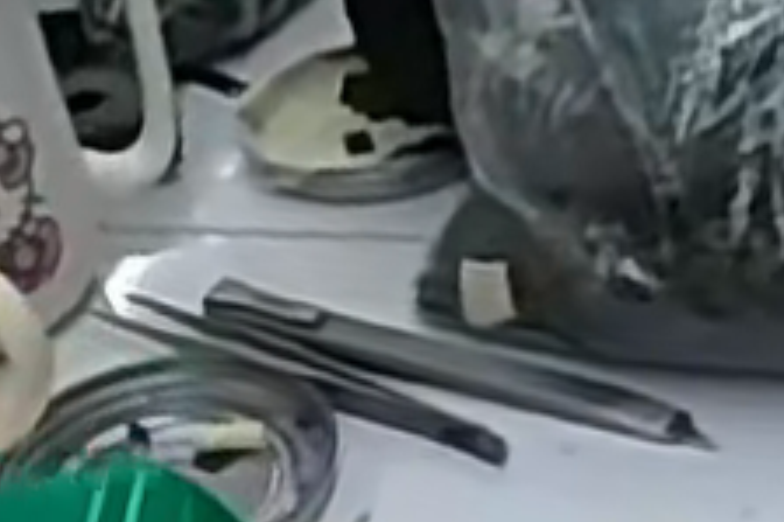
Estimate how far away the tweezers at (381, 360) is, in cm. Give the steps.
Edges: (125, 297), (712, 447)
Actual span across the line of sight: about 14.5 cm
Span in pixels = sqrt((712 - 125)^2 + (447 - 297)^2) = 606 px
Focal length: about 2190 px
Depth = focal length * actual span / span in pixels = 2190 * 14.5 / 606 = 52.4 cm
